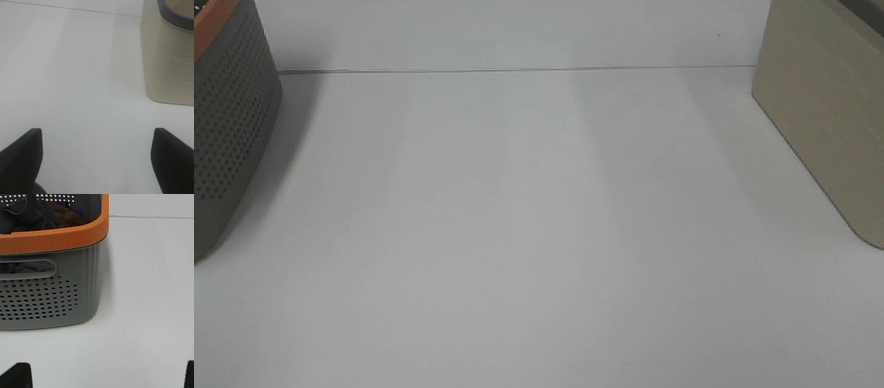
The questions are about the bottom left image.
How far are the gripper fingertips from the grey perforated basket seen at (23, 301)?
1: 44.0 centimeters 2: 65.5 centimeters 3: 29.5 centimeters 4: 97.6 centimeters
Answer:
3
